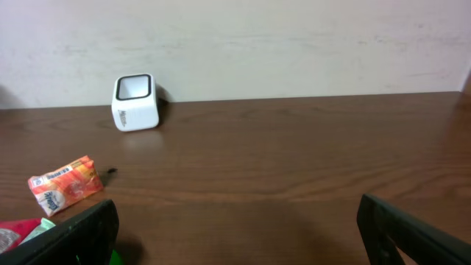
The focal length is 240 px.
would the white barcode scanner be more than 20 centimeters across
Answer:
No.
